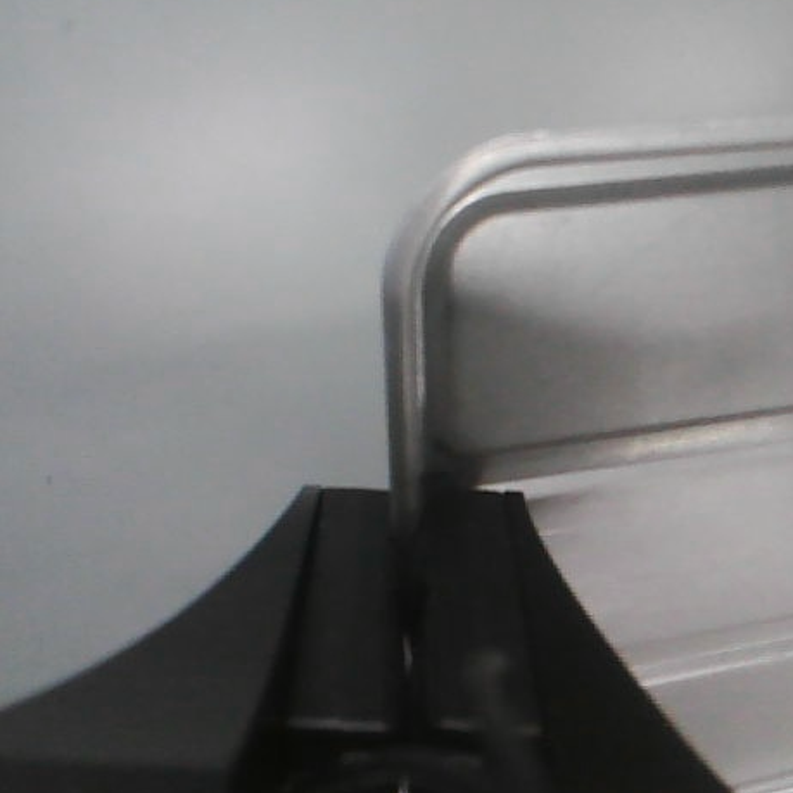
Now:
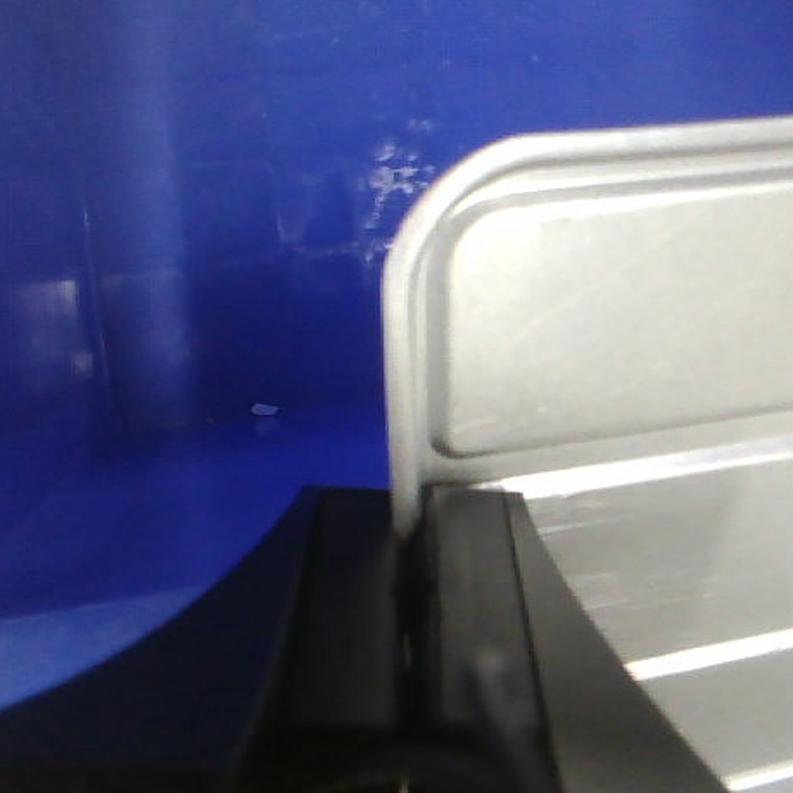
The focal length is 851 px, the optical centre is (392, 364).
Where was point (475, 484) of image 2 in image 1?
[477, 484]
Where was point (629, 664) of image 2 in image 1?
[633, 669]
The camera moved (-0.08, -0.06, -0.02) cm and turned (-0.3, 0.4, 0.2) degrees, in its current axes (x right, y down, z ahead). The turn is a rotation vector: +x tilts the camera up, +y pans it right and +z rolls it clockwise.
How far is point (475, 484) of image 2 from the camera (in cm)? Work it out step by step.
In image 1: (477, 484)
Lens distortion: small
With the camera's turn undone = (477, 484) rotated by (0.3, -0.4, -0.2) degrees = (471, 479)
Parallax in y = 479 - 484 = -5 px, too small to triangulate
Estimated depth ≈ 11.6 cm
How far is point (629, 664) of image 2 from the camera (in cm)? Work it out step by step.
In image 1: (633, 669)
Lens distortion: small
With the camera's turn undone = (633, 669) rotated by (0.3, -0.4, -0.2) degrees = (627, 663)
Parallax in x = 627 - 629 = -2 px, too small to triangulate
Estimated depth ≈ 14.0 cm
